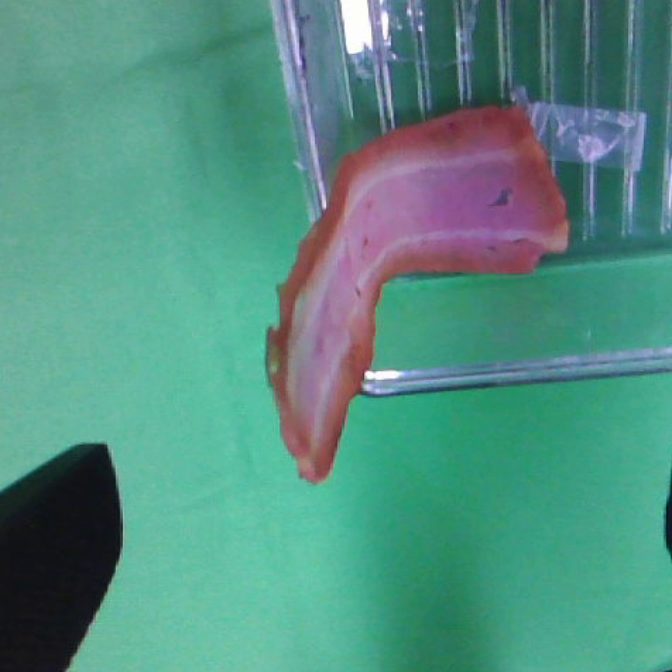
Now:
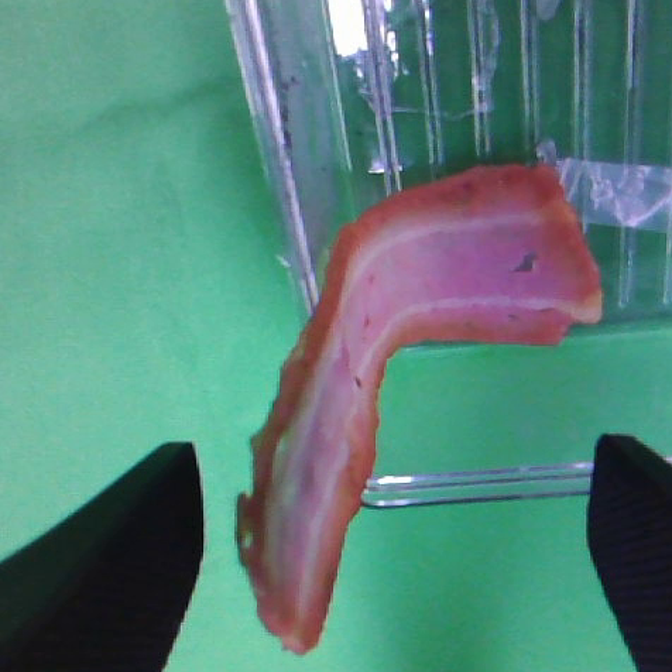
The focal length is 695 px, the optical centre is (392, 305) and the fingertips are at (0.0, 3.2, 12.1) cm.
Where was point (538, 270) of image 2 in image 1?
[513, 203]
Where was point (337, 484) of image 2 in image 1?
[341, 363]
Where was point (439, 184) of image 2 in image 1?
[428, 123]
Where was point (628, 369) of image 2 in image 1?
[592, 292]
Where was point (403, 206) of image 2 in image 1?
[396, 142]
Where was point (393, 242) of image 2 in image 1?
[388, 174]
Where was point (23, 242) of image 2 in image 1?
[66, 178]
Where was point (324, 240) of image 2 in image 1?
[331, 161]
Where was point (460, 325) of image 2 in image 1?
[446, 256]
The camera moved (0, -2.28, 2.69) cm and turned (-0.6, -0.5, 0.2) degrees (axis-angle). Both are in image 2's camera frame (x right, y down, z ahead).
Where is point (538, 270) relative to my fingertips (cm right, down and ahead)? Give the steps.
Same point in image 1: (513, 203)
Lens distortion: small
With the camera's turn undone = (513, 203) rotated by (0.6, 0.5, -0.2) degrees = (519, 195)
Shift in y = 195 - 270 = -75 px
Pixels from centre = 195 - 305 = -110 px
Depth = (focal length * move down - pixels from centre * move ahead) / shift = (695 * (-2.28) - (-110) * 2.69) / (-75) = (-1584.6 - (-295.9)) / (-75) = -1288.7 / (-75) = 17.2 cm
Right of the camera = (x - centre x) * depth / focal length = (538 - 392) * 17.2 / 695 = 3.6 cm
Down from the camera = (y - centre y) * depth / focal length = (270 - 305) * 17.2 / 695 = -0.9 cm
From the fingertips = (right, down, depth) - fingertips = (3.6, -0.9, 17.2) - (0.0, 3.2, 12.1) = (3.6, -4.1, 5.1) cm
Would the fingertips close on that exact spot? no
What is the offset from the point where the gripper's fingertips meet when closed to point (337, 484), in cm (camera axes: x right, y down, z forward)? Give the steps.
Same point in image 1: (341, 363)
Lens distortion: small
With the camera's turn undone = (341, 363) rotated by (0.6, 0.5, -0.2) degrees = (347, 356)
Shift in y = 356 - 484 = -128 px
Pixels from centre = 356 - 305 = 51 px
Depth = (focal length * move down - pixels from centre * move ahead) / shift = (695 * (-2.28) - 51 * 2.69) / (-128) = (-1584.6 - 137.19) / (-128) = -1721.79 / (-128) = 13.5 cm
Right of the camera = (x - centre x) * depth / focal length = (337 - 392) * 13.5 / 695 = -1.1 cm
Down from the camera = (y - centre y) * depth / focal length = (484 - 305) * 13.5 / 695 = 3.5 cm
From the fingertips = (right, down, depth) - fingertips = (-1.1, 3.5, 13.5) - (0.0, 3.2, 12.1) = (-1.1, 0.3, 1.4) cm
Would the fingertips close on that exact spot? maybe
